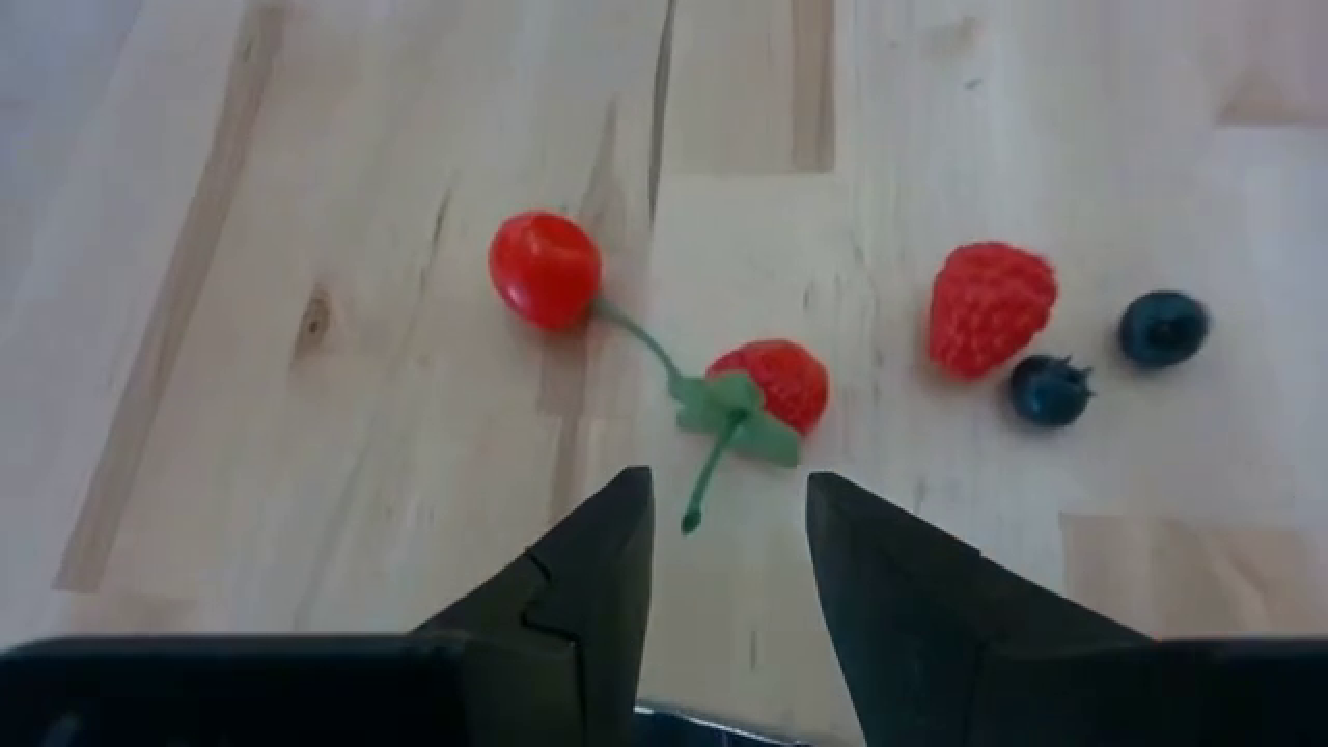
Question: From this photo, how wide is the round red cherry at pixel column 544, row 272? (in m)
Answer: 0.027 meters

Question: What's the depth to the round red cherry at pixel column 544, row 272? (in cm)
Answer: 14.3 centimeters

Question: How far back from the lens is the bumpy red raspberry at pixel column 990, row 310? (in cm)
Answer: 13.1 centimeters

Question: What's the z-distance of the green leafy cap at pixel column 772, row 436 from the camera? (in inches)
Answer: 5.2 inches

